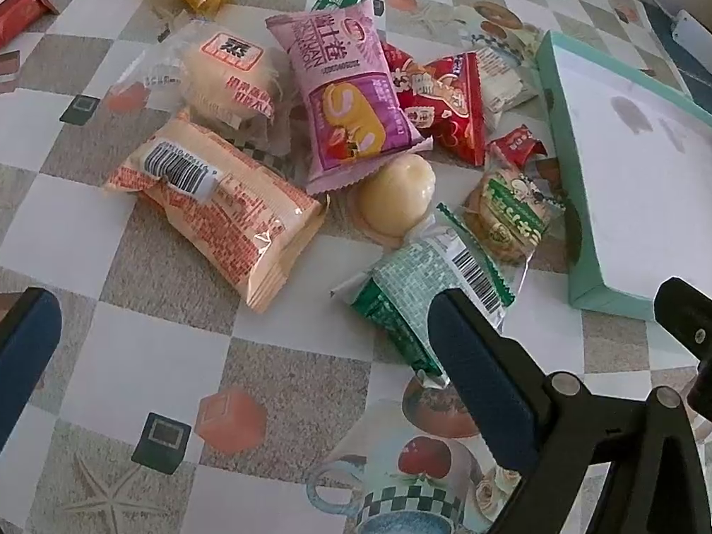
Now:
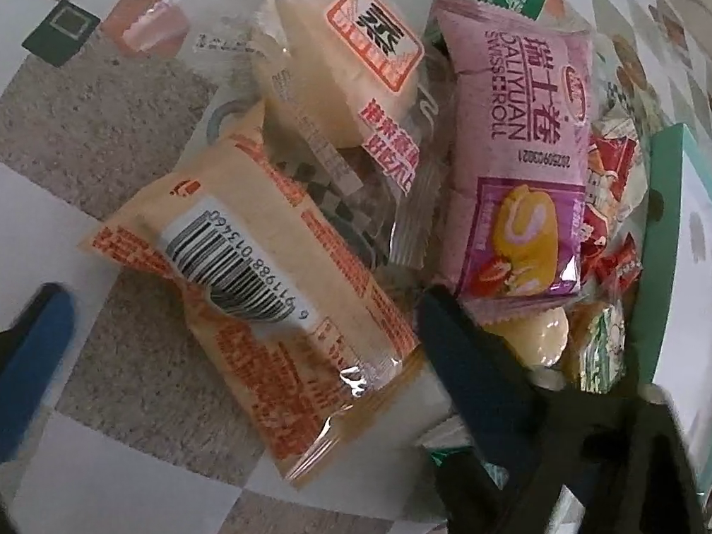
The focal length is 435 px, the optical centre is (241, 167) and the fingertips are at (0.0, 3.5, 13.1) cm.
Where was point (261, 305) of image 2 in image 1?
[191, 172]
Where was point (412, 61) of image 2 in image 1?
[257, 57]
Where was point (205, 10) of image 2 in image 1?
[145, 68]
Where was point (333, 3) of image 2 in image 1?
[205, 43]
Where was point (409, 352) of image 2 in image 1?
[308, 208]
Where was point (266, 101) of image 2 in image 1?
[190, 105]
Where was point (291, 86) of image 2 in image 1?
[195, 88]
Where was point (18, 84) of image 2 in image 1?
[61, 139]
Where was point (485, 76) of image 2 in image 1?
[295, 45]
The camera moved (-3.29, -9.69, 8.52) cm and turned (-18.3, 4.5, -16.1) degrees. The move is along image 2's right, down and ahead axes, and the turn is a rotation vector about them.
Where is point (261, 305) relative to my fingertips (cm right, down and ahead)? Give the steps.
In image 1: (191, 172)
Lens distortion: small
Corrected for the turn = (191, 172) rotated by (18.3, -4.5, 16.1) degrees = (173, 9)
Shift in y = 9 - 305 = -296 px
Pixels from centre = 9 - 167 = -158 px
Depth = (focal length * move down - pixels from centre * move ahead) / shift = (435 * (-9.69) - (-158) * 8.52) / (-296) = (-4215.15 - (-1346.16)) / (-296) = -2868.99 / (-296) = 9.7 cm
Right of the camera = (x - centre x) * depth / focal length = (261 - 241) * 9.7 / 435 = 0.4 cm
Down from the camera = (y - centre y) * depth / focal length = (305 - 167) * 9.7 / 435 = 3.1 cm
From the fingertips = (right, down, depth) - fingertips = (0.4, 3.1, 9.7) - (0.0, 3.5, 13.1) = (0.4, -0.4, -3.4) cm
Is that point where the fingertips would close? maybe
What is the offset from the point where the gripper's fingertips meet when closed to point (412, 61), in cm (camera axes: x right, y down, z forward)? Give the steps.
In image 1: (257, 57)
Lens distortion: large, but it mostly cancels out here
Corrected for the turn = (257, 57) rotated by (18.3, -4.5, 16.1) degrees = (278, -102)
Shift in y = -102 - 61 = -163 px
Pixels from centre = -102 - 167 = -269 px
Depth = (focal length * move down - pixels from centre * move ahead) / shift = (435 * (-9.69) - (-269) * 8.52) / (-163) = (-4215.15 - (-2291.88)) / (-163) = -1923.27 / (-163) = 11.8 cm
Right of the camera ~ 5.0 cm
Down from the camera ~ -3.1 cm
From the fingertips = (right, down, depth) - fingertips = (5.0, -3.1, 11.8) - (0.0, 3.5, 13.1) = (5.0, -6.6, -1.3) cm
Is that point where the fingertips would close? no
